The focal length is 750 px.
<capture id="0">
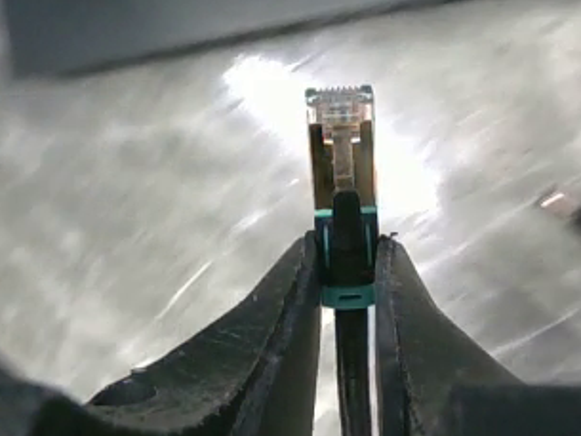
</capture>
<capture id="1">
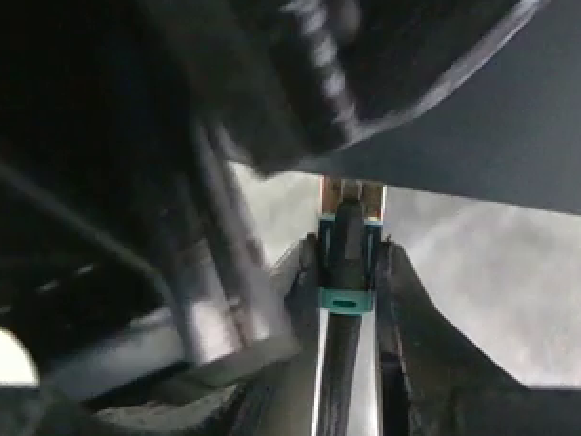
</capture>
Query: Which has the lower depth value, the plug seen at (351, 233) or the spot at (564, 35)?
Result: spot at (564, 35)
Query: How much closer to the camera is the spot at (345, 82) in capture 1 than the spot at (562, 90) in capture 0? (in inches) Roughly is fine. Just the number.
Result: 5
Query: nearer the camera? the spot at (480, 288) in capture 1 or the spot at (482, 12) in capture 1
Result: spot at (482, 12) in capture 1
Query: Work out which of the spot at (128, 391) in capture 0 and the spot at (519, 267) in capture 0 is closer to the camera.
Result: spot at (128, 391) in capture 0
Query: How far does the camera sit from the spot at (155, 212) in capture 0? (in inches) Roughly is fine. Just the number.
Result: 9
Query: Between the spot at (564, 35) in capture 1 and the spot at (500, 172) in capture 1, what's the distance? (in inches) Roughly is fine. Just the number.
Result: 1
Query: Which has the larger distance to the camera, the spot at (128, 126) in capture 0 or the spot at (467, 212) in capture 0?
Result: spot at (128, 126) in capture 0
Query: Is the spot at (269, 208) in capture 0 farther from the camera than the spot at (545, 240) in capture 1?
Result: Yes.
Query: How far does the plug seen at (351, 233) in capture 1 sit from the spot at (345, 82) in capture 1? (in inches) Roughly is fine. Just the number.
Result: 3
